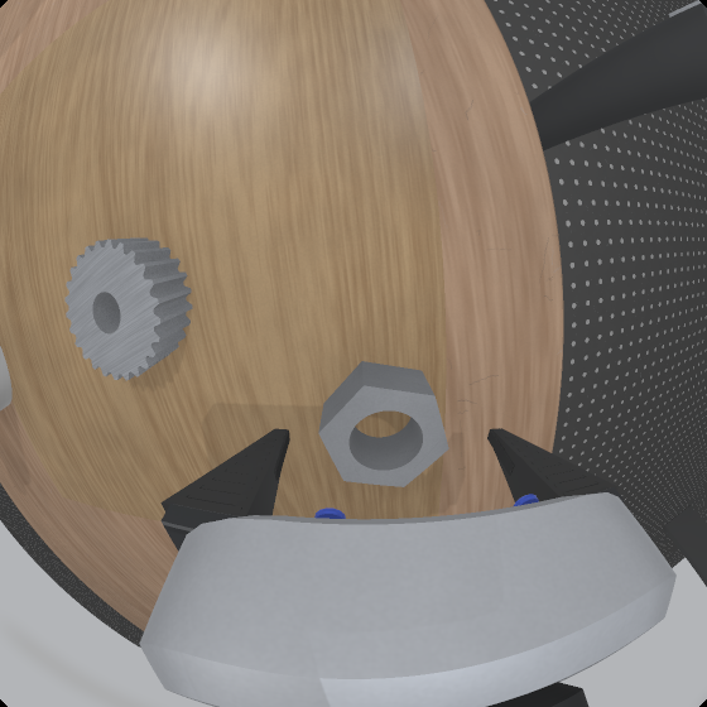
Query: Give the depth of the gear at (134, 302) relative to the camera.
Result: 79 mm
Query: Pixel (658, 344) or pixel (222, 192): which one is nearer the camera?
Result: Pixel (222, 192)
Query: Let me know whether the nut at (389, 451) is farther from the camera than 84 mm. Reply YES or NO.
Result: YES
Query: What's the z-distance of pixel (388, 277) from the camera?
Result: 99 mm
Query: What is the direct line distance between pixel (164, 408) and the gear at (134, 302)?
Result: 57 mm
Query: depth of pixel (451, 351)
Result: 109 mm
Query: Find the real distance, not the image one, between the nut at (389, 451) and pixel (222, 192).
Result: 111 mm
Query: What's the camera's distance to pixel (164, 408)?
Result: 117 mm
